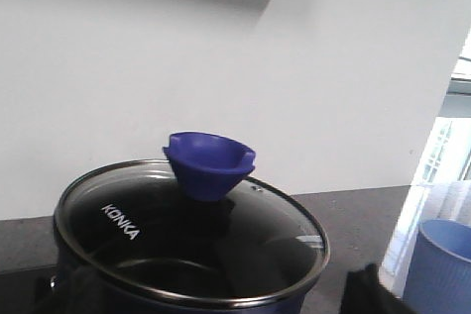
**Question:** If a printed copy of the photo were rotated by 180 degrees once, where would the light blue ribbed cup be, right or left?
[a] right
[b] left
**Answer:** b

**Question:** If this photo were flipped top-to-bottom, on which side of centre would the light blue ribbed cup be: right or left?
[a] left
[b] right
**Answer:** b

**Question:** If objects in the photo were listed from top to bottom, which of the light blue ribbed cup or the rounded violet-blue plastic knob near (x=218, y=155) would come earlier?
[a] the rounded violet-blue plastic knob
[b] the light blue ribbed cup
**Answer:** a

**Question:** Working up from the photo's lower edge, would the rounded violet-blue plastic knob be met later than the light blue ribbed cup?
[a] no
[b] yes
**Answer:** b

